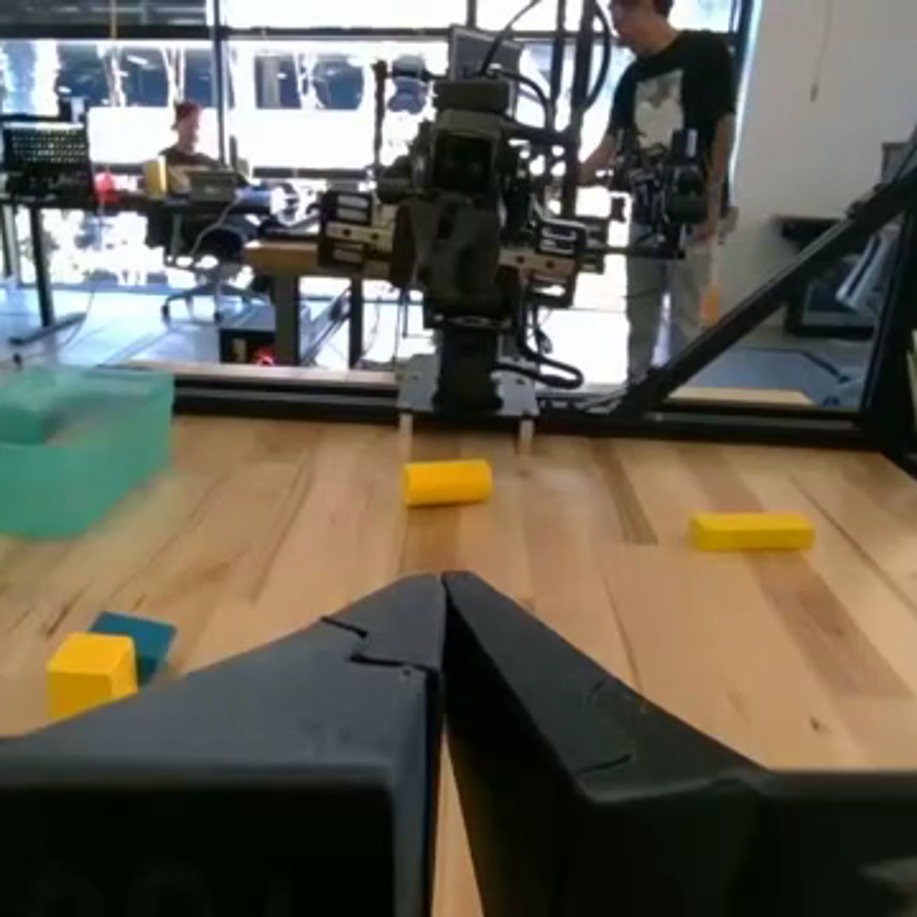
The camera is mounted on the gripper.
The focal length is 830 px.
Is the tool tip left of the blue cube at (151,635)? no
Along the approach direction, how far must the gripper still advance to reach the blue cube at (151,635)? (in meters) Still 0.250 m.
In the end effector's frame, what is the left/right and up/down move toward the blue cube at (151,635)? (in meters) It's 0.112 m left and 0.157 m down in the gripper's frame.
